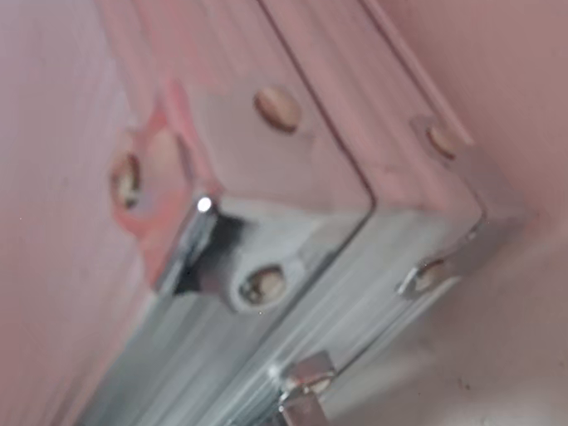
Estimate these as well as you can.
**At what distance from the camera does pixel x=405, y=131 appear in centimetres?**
roughly 8.8 cm

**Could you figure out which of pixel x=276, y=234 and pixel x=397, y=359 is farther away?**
pixel x=397, y=359

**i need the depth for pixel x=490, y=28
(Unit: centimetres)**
roughly 11.2 cm

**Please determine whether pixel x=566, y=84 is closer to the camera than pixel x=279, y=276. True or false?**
false

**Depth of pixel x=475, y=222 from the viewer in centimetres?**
roughly 8.9 cm

